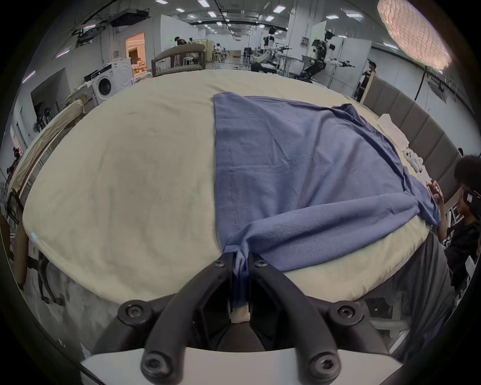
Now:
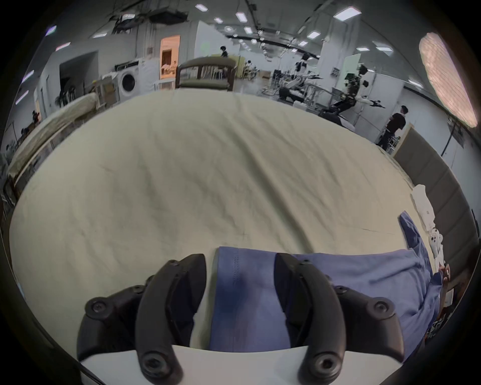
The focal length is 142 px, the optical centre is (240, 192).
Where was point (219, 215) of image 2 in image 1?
[210, 107]
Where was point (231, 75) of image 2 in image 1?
[202, 58]
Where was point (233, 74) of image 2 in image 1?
[204, 58]
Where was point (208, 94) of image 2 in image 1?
[187, 73]
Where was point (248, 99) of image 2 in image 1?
[221, 72]
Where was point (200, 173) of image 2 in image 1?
[196, 99]
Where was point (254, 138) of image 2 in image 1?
[225, 86]
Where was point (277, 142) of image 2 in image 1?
[241, 86]
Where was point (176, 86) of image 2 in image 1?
[154, 76]
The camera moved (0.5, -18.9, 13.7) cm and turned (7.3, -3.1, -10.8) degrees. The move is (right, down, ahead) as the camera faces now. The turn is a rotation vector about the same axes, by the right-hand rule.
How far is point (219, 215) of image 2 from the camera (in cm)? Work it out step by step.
Match in image 1: (210, 107)
Lens distortion: too large to triangulate
Estimated depth ≈ 16.4 cm
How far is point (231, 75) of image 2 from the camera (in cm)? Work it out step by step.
Match in image 1: (202, 58)
Lens distortion: too large to triangulate
Estimated depth ≈ 107.4 cm
